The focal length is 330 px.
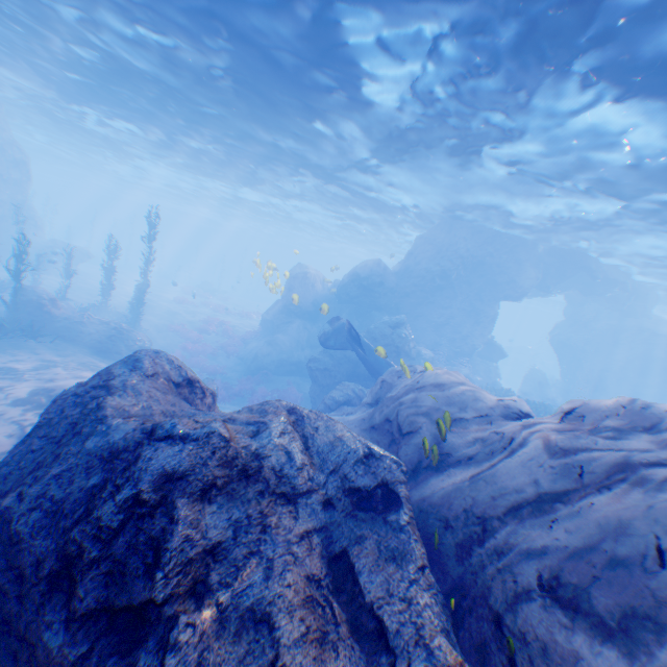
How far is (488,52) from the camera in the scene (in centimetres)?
886

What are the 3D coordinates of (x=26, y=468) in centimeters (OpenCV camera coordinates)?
(-366, 161, 397)

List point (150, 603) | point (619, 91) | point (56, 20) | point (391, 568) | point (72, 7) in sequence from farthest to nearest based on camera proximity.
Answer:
point (56, 20)
point (72, 7)
point (619, 91)
point (391, 568)
point (150, 603)

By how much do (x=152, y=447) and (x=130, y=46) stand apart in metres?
17.1

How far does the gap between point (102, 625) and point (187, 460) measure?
139 cm

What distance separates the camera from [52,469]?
358cm

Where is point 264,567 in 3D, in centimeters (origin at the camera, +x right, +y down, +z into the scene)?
(-69, 235, 334)

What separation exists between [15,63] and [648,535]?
1174 inches

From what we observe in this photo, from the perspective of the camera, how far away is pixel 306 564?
364 cm

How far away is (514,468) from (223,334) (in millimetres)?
26281

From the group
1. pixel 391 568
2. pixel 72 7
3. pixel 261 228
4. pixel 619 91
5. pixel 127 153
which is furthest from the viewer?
pixel 261 228

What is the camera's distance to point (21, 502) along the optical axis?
3354 millimetres

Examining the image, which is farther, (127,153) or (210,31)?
(127,153)

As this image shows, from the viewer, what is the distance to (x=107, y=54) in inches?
566

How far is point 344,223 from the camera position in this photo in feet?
121

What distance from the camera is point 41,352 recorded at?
1376cm

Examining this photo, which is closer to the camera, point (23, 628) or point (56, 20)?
point (23, 628)

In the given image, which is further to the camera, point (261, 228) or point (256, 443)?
point (261, 228)

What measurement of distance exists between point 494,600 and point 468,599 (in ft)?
1.75

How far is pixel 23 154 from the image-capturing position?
92.8 feet

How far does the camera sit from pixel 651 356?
27.8 meters

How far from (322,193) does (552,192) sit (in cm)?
1657

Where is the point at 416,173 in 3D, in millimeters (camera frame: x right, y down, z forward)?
(4468, -8627, 17984)
